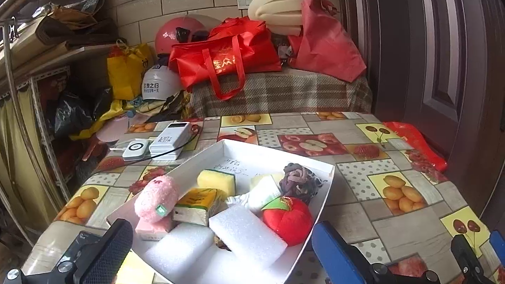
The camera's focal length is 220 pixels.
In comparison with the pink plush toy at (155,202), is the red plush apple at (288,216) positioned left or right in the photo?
right
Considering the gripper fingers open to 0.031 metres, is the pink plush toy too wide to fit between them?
yes
